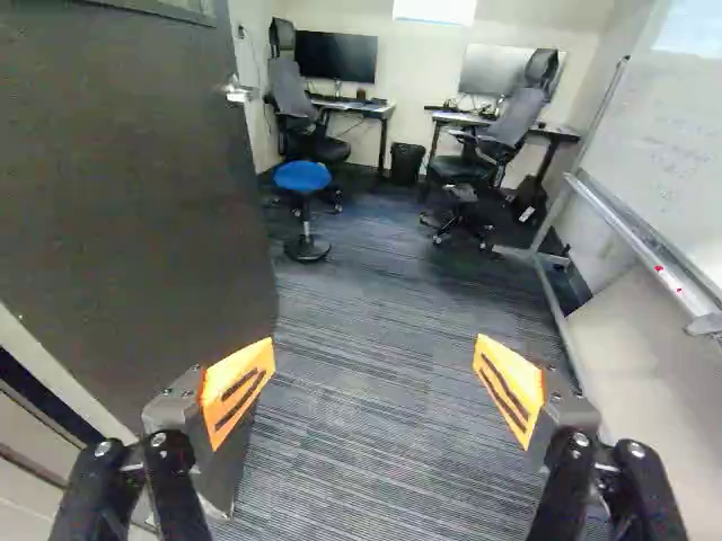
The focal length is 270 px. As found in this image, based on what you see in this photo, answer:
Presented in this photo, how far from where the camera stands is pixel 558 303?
165.9 centimetres

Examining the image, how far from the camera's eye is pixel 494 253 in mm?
2051

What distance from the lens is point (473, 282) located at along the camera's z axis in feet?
5.77

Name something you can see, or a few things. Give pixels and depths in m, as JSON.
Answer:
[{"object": "door", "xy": [137, 169], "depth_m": 0.403}]

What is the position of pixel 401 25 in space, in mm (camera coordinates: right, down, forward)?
(277, -2313, 2394)

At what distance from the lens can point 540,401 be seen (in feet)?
0.39

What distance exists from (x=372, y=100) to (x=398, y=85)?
0.29m

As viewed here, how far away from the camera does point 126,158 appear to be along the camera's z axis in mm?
381

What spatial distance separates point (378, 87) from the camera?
2.75m

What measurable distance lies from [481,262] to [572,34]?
212.6cm

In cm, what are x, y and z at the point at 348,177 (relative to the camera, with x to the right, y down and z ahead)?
(-26.0, -121.2, 312.7)

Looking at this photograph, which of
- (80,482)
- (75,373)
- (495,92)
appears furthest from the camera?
(495,92)

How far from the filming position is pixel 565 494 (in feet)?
0.28

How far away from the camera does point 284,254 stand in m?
1.83

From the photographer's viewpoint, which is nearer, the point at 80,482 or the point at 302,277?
the point at 80,482

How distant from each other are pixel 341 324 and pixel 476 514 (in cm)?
91.3

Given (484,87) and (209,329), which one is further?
(484,87)

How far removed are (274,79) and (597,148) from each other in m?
2.11
